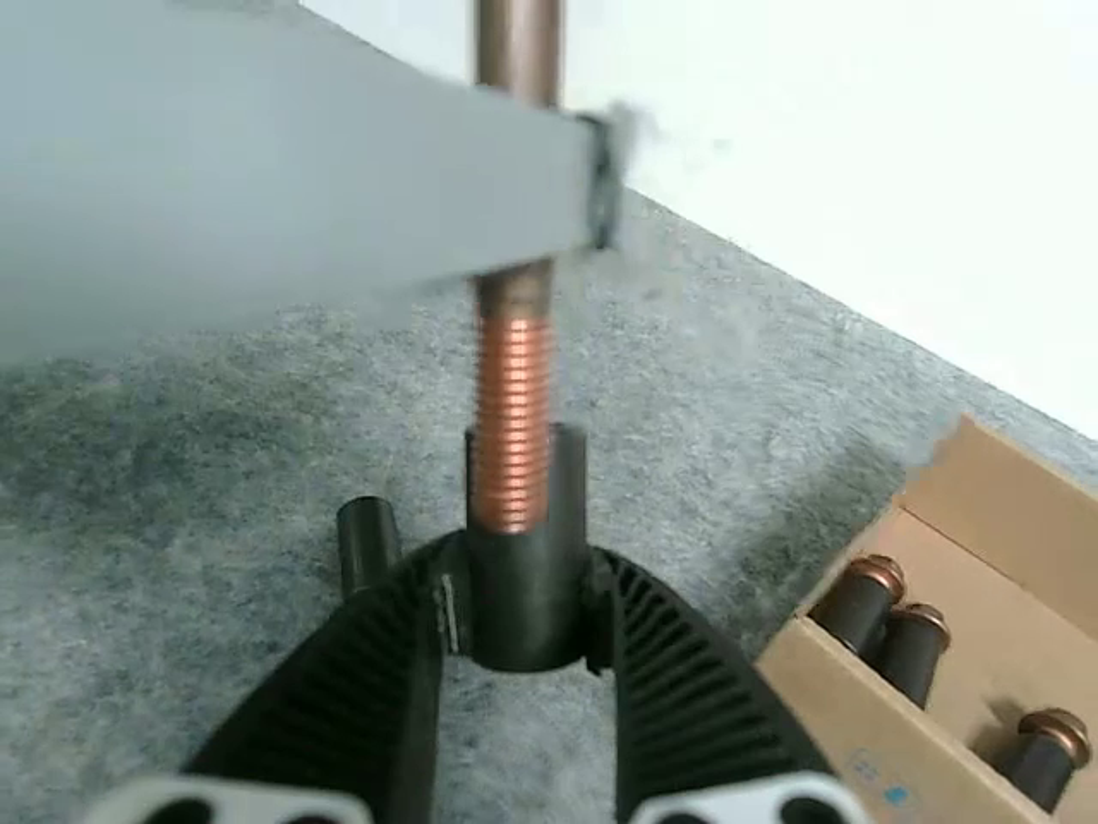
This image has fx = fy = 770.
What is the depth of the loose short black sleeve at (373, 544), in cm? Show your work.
Physical size ≈ 1.8 cm
Endpoints: (339, 548), (400, 542)
Size in pixels = √((400 − 339)² + (548 − 542)²) = 61 px
Depth = focal length × physical size ÷ size in pixels = 770 × 1.8 ÷ 61 = 22.7 cm
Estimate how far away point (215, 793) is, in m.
0.068
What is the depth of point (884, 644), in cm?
25.6
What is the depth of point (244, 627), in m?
0.212
